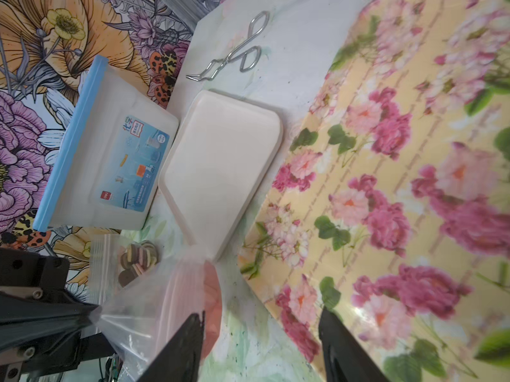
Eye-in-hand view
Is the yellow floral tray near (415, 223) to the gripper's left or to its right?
right

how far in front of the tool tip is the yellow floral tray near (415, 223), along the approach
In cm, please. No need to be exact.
7 cm

